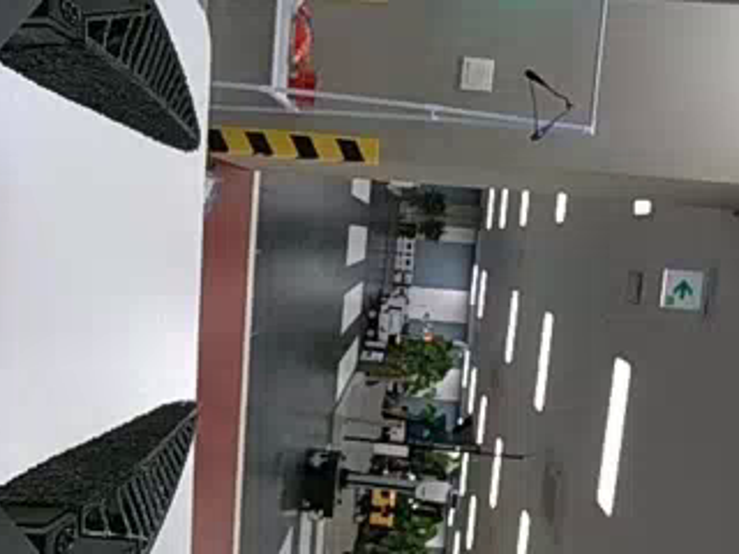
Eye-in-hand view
Input: Which one is more in the foreground, the point at (33, 128) or the point at (717, 428)? Tell me briefly.
Output: The point at (33, 128) is nearer the lens.
Input: Next: depth of the point at (626, 395) minus depth of the point at (661, 423). Round it. Tell me briefly.
Output: 0.6 meters farther.
Input: Work out how far the point at (541, 358) is from the camera's viewpoint. Round it. Tell me briefly.
Output: That's 6.3 meters.
Input: Estimate how far from the lens the point at (499, 268) is. Round it. Tell me briefly.
Output: I'd say 8.9 meters.
Input: How far into the scene is the point at (225, 206), counting from the camera? Round it. Tell me briefly.
Output: The camera is 2.6 meters from the point at (225, 206).
